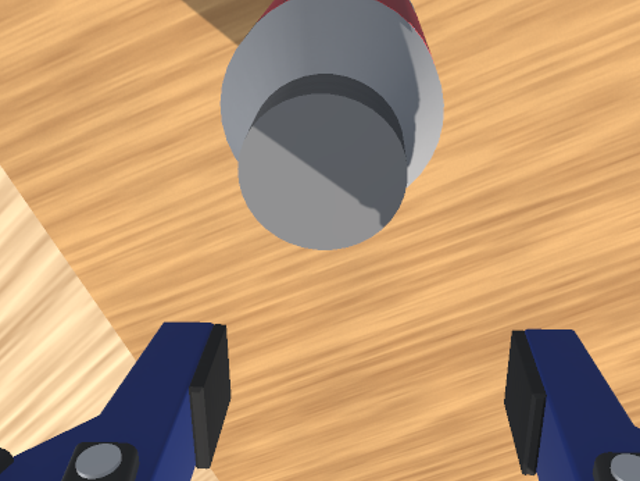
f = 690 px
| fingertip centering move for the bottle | left: 1 centimetre, up: 3 centimetres |
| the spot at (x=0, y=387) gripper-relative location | left: 16 centimetres, down: 12 centimetres, forward: 15 centimetres |
